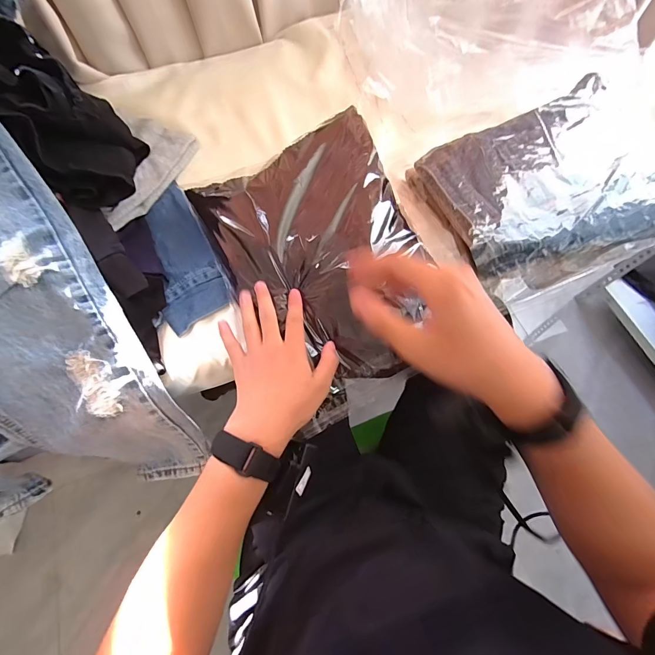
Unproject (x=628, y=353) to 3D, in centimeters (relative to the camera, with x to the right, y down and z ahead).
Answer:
(96.3, 8.2, 111.3)

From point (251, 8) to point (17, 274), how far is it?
60.5cm

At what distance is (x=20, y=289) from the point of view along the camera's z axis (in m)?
0.35

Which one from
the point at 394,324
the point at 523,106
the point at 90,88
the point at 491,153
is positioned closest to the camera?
the point at 394,324

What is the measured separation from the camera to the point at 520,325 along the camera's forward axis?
4.042 ft

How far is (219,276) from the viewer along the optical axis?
459 mm

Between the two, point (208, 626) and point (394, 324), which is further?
point (208, 626)

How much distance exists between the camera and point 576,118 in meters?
0.48

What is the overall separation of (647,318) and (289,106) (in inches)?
47.91

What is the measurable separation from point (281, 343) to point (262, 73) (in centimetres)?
55.7

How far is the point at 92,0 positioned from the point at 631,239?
83.7 centimetres

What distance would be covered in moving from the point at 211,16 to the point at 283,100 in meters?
0.19

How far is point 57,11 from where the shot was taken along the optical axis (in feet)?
1.71

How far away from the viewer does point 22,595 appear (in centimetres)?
100.9

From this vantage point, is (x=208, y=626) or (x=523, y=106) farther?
(x=523, y=106)

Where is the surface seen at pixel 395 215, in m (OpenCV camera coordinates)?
(0.082, -0.135, 0.420)

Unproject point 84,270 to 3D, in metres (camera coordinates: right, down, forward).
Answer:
(-0.262, -0.062, 0.376)

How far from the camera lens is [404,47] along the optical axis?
0.53m

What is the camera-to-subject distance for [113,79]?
2.031 feet

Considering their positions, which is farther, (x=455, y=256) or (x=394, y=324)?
(x=455, y=256)

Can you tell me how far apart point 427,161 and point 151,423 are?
479 mm

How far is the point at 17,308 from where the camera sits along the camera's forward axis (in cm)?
35.8

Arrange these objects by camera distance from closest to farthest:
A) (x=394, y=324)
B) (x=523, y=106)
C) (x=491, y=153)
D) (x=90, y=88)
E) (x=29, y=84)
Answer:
(x=394, y=324) → (x=29, y=84) → (x=491, y=153) → (x=523, y=106) → (x=90, y=88)
